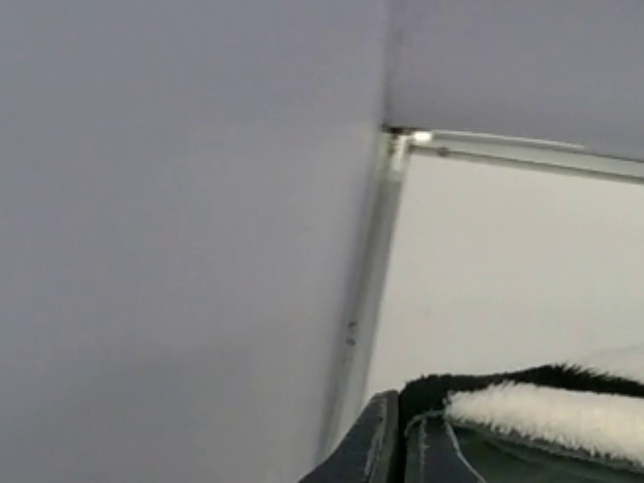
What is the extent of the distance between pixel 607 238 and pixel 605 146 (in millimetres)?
117

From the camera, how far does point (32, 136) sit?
212 mm

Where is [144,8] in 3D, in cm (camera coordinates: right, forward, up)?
(-5.5, 26.4, 7.3)

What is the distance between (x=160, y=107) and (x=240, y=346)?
17.0cm

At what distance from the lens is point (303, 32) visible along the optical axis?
452 millimetres

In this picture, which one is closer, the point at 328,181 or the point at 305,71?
the point at 305,71

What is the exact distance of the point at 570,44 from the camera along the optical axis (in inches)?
28.05

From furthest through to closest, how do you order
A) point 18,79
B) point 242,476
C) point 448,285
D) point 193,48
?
point 448,285, point 242,476, point 193,48, point 18,79

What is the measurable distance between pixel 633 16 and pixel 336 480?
0.679 metres

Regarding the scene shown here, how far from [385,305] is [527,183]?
0.685ft

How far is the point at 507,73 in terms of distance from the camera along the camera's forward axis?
2.484 ft

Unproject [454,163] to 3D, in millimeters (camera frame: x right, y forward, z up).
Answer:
(140, 812, 81)

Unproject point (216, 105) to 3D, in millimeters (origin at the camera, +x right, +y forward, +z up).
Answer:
(-42, 339, 56)

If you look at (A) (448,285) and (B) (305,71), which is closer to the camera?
(B) (305,71)

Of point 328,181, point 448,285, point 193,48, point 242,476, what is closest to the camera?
point 193,48

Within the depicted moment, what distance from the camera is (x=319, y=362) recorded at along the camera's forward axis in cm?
64.3

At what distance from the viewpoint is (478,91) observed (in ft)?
2.573

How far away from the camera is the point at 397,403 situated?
13.5cm

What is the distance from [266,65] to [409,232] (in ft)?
1.282

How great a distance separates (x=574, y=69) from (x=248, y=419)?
48.4cm

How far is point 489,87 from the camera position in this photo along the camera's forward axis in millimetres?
776

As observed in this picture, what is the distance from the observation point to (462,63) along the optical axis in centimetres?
76.1

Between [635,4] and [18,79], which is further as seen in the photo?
[635,4]
